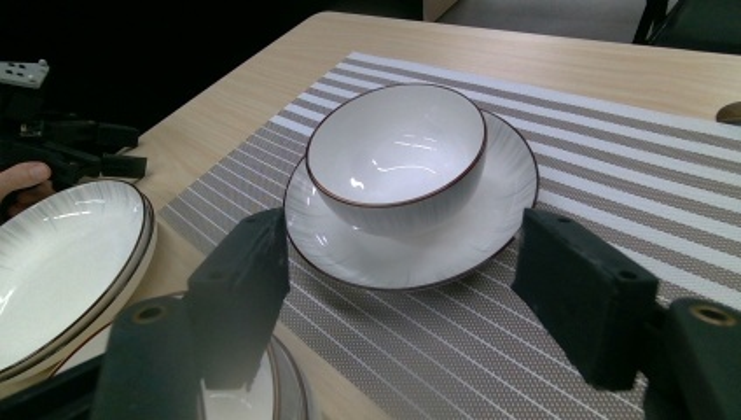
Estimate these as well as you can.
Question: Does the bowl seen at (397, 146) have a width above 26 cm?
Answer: no

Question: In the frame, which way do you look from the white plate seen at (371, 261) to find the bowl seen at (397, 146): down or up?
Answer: up

